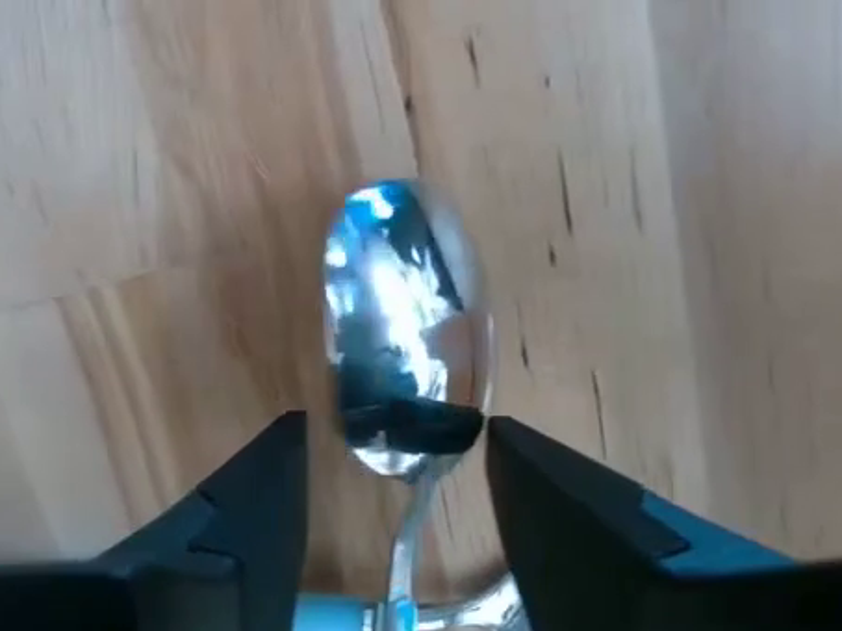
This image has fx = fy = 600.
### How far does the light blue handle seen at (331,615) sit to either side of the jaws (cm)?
For the light blue handle seen at (331,615): 1.6 cm to the left.

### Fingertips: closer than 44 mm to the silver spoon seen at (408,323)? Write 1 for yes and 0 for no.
1

